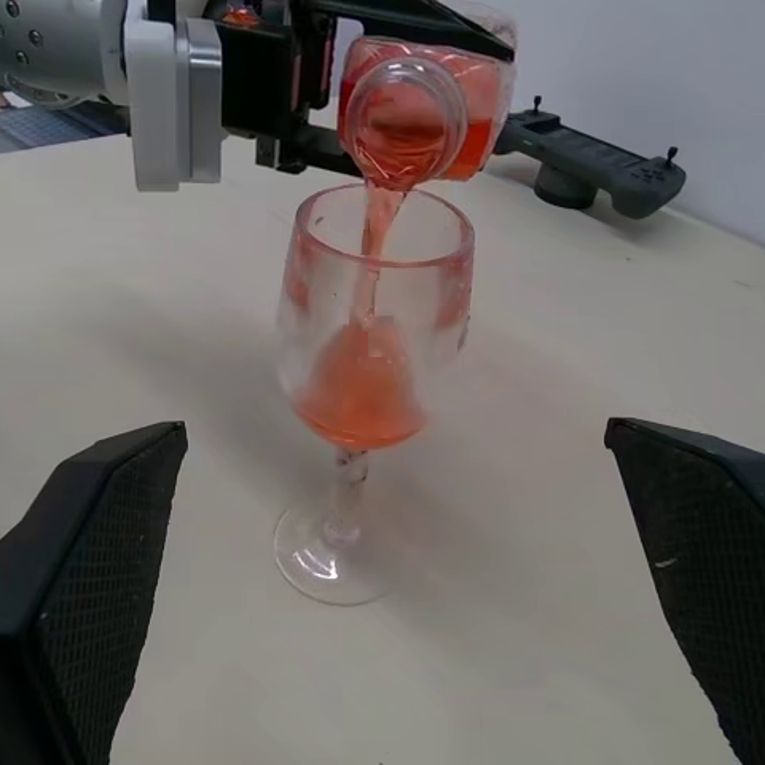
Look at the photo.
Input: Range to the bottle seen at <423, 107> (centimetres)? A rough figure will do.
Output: 20 centimetres
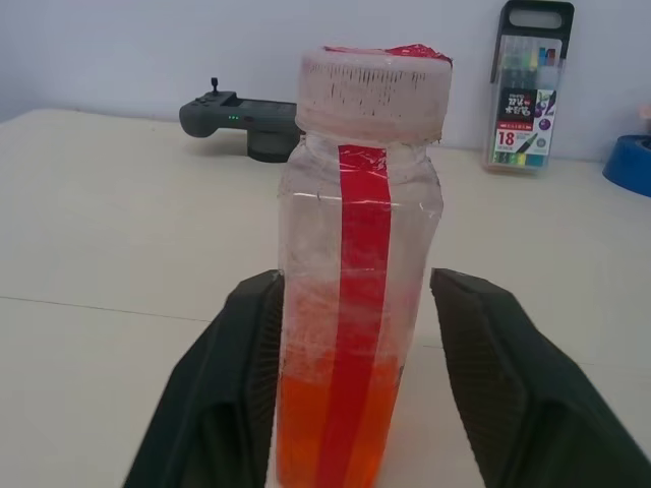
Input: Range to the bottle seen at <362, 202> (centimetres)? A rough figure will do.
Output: 9 centimetres
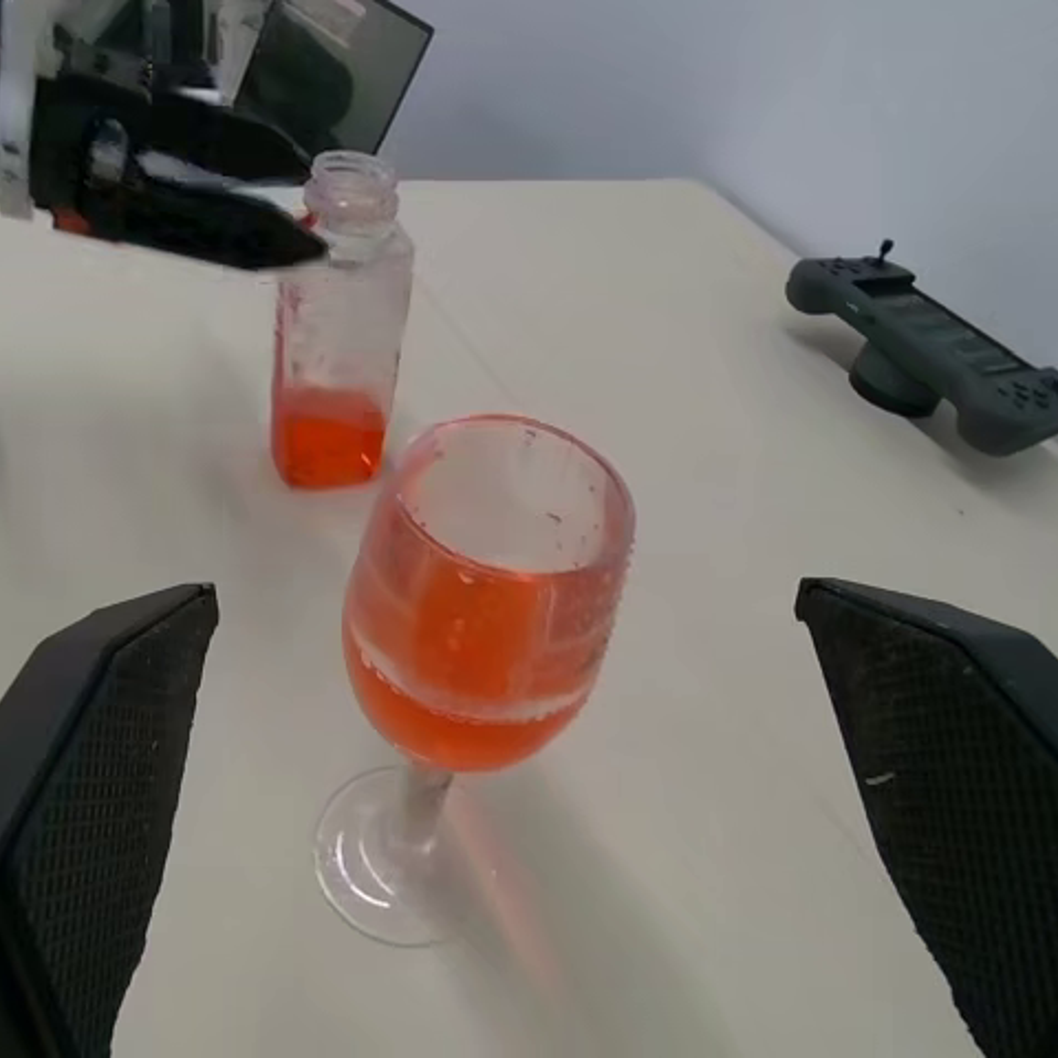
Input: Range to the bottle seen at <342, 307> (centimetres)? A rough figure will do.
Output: 37 centimetres
